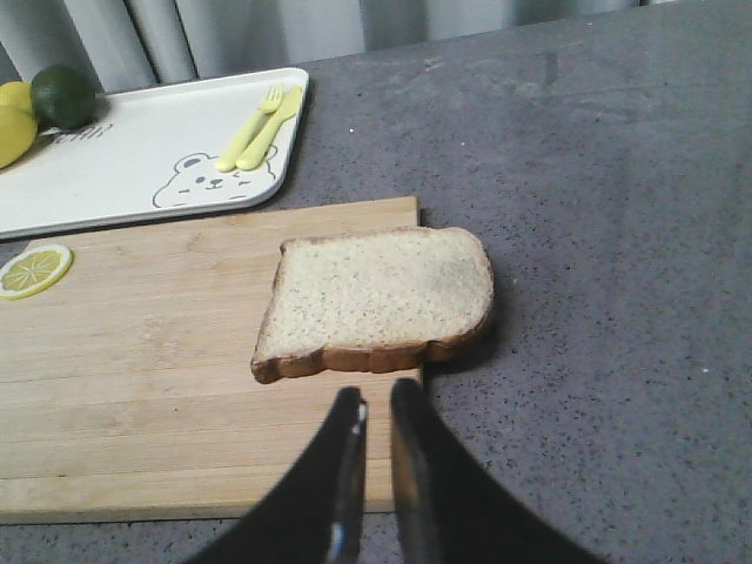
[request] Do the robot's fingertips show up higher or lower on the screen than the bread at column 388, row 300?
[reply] Lower.
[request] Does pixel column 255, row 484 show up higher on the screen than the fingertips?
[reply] No.
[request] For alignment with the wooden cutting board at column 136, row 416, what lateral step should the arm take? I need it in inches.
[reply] 5.4 inches to the left.
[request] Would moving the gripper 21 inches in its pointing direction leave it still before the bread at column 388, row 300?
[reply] No.
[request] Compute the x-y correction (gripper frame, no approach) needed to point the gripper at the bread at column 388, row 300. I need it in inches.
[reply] 0.2 inches to the right, then 2.6 inches down.
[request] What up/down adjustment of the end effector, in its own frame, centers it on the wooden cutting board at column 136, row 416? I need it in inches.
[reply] 4.8 inches down.
